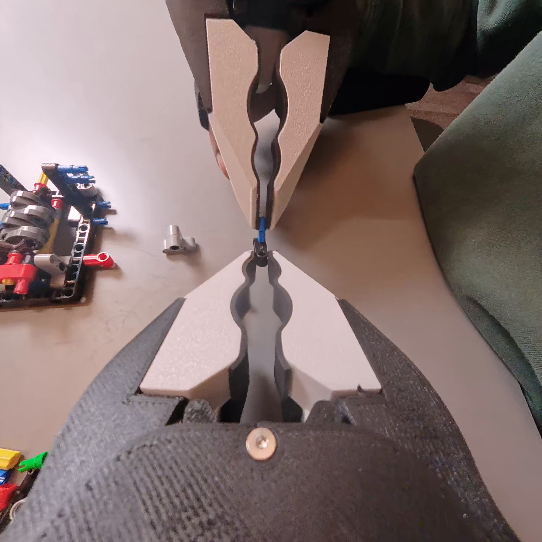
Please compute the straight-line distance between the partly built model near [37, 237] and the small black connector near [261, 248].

approximately 13.3 centimeters

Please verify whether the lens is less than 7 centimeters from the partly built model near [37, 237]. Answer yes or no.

no

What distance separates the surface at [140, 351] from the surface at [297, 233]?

approximately 15.1 centimeters

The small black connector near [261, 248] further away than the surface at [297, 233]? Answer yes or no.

no

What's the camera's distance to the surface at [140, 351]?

approximately 7.2 centimeters

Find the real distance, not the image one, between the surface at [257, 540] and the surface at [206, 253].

approximately 16.1 centimeters

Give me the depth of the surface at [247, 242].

approximately 19.0 centimeters

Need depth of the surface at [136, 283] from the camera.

approximately 16.5 centimeters

